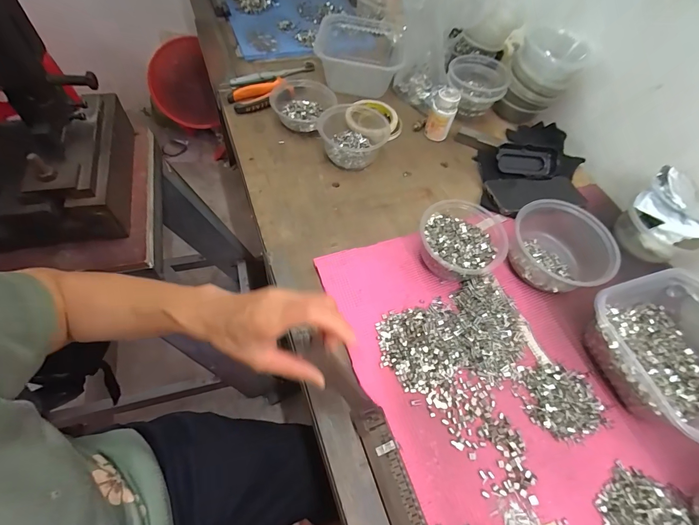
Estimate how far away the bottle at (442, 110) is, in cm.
63.3
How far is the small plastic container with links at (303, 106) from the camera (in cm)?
63.1
